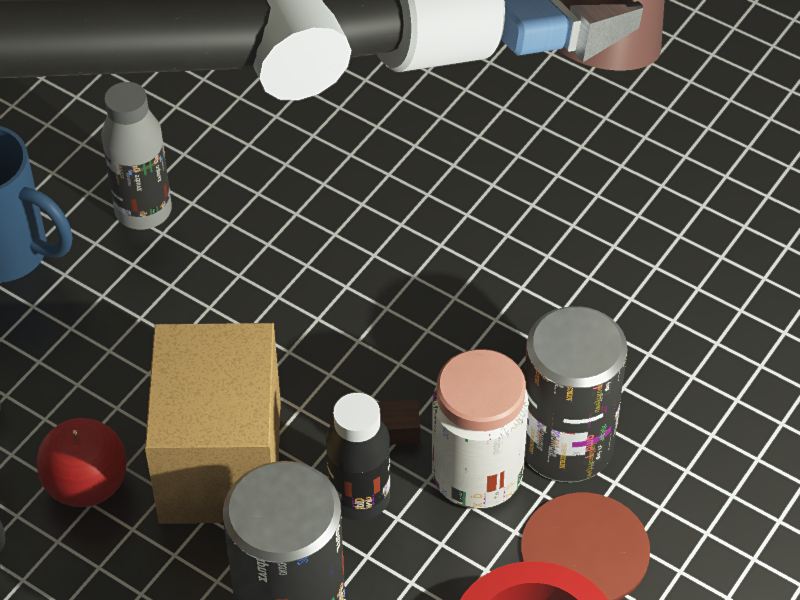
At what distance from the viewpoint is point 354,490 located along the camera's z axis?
1402 millimetres

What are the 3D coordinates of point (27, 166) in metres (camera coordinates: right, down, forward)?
(-0.267, -0.096, 1.502)

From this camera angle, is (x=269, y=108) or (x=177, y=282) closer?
(x=177, y=282)

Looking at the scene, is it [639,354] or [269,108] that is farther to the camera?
[269,108]

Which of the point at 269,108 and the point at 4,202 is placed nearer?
the point at 4,202

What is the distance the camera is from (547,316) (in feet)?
4.545

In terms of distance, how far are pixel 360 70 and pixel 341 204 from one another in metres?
0.142

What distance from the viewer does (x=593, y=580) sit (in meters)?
1.398

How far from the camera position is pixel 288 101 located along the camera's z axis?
1.670 m

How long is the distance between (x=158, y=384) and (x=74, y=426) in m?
0.073

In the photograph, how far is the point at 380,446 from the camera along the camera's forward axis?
54.26 inches

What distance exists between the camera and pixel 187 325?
141.6 centimetres

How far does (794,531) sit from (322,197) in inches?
17.47

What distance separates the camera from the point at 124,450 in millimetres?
1429

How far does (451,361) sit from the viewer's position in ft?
4.524

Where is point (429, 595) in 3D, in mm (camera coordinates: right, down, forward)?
(20, 197, 1397)

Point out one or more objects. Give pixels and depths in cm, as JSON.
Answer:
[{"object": "coaster", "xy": [590, 541], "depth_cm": 141.7}, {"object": "can", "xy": [284, 534], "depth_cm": 129.8}]

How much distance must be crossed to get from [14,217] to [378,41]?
342mm
